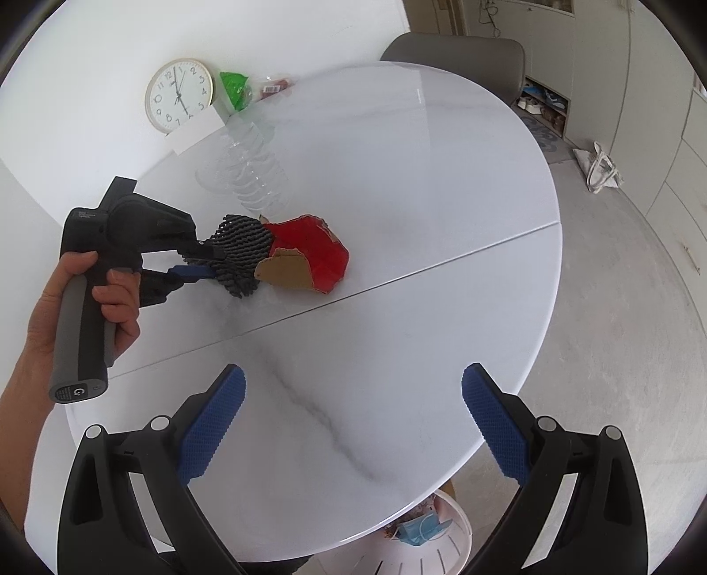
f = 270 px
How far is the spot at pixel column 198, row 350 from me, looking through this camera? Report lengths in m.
approx. 0.261 meters
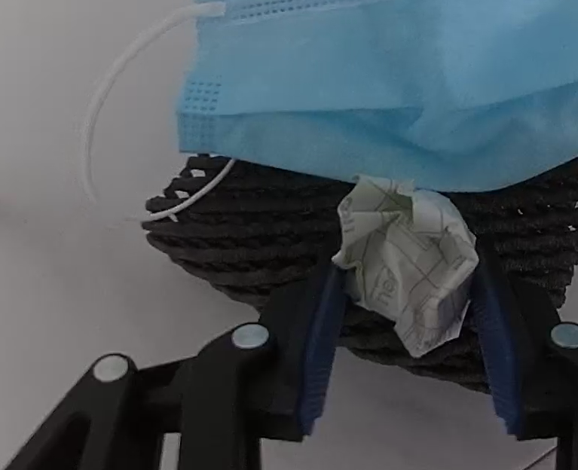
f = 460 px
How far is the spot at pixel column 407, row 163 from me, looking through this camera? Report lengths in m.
approx. 0.106 meters
